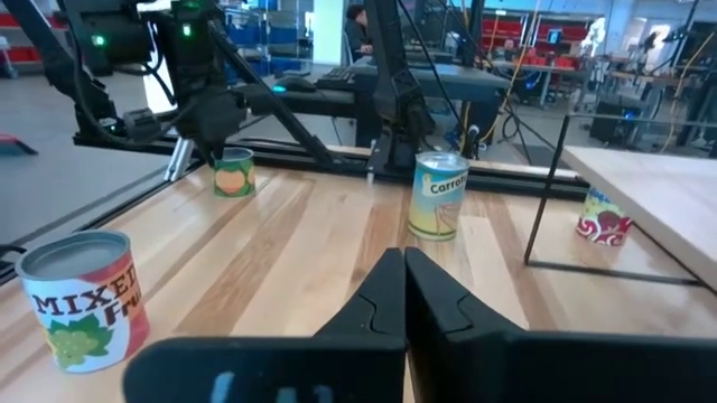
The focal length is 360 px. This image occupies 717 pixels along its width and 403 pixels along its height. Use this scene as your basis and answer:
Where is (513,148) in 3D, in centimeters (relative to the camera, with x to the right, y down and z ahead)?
(141.3, -51.2, 335.1)

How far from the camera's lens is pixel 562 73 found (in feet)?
12.959

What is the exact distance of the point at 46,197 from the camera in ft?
6.876

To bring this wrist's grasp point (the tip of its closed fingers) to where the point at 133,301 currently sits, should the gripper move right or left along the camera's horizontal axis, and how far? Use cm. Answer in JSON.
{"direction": "left", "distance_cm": 18.5}

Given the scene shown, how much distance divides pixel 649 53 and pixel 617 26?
1.363 feet

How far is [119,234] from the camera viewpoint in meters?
0.277

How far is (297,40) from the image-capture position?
4168 millimetres

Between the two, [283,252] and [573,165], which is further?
[283,252]

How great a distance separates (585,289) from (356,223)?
284mm

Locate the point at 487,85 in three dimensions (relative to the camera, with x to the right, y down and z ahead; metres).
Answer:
(0.368, -0.345, 1.051)

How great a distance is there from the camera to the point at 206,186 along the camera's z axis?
57.8 centimetres

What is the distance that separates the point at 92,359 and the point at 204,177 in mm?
392

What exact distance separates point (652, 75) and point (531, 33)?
4.188 feet

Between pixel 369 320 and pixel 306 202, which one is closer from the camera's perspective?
pixel 369 320

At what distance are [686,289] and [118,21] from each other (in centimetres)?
68.6

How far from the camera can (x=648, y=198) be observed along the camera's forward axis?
254 millimetres

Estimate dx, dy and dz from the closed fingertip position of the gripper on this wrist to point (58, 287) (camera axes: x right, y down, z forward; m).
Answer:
(-0.206, 0.036, 0.120)

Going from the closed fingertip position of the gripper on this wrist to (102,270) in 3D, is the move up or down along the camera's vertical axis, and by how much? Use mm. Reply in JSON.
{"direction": "down", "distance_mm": 27}

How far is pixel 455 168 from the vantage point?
0.438 m

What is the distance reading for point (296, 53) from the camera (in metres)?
4.215

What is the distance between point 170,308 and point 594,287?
1.452 feet

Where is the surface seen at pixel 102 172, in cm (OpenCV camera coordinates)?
(-179.0, -20.7, 245.0)

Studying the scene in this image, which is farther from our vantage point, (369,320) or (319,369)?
(369,320)

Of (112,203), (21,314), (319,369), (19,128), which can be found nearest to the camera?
(319,369)

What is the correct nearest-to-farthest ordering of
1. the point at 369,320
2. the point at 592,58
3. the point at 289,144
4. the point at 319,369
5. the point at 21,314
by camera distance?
the point at 319,369 < the point at 369,320 < the point at 21,314 < the point at 289,144 < the point at 592,58

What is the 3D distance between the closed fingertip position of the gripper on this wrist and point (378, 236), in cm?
36.2

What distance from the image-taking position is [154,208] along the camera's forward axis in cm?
49.7
